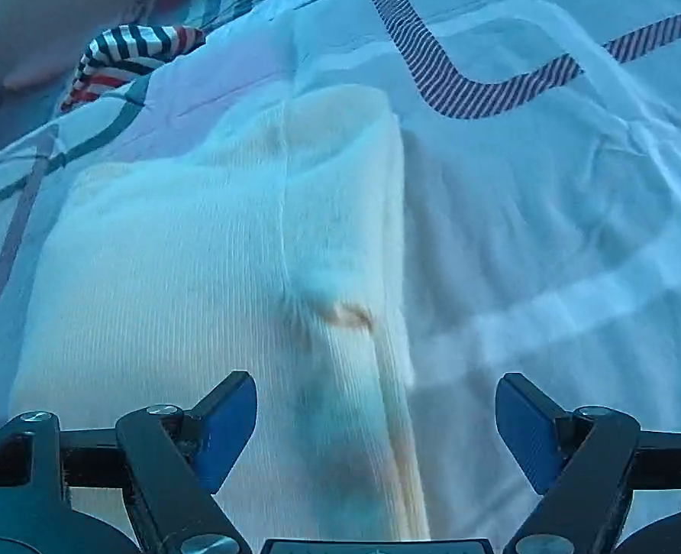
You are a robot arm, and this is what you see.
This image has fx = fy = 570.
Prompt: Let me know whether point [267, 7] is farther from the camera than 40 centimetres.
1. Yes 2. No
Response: 1

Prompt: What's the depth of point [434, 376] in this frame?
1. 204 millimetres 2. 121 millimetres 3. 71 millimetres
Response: 1

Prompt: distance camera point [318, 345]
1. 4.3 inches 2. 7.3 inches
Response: 2

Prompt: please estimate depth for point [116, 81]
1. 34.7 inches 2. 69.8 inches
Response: 1

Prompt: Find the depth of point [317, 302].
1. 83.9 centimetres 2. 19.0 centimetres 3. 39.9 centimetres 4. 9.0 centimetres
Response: 2

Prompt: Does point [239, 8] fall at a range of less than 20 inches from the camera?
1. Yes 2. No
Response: 2

